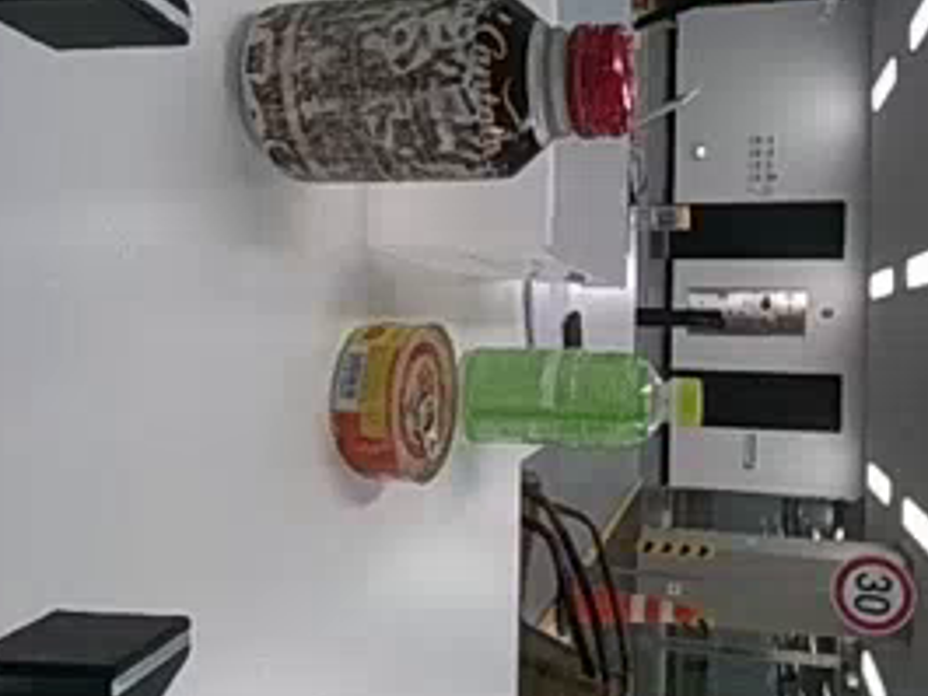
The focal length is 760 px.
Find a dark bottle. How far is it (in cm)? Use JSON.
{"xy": [407, 85], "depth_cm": 24.6}
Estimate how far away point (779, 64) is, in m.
6.304
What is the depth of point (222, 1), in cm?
25.6
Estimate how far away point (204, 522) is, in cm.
25.3
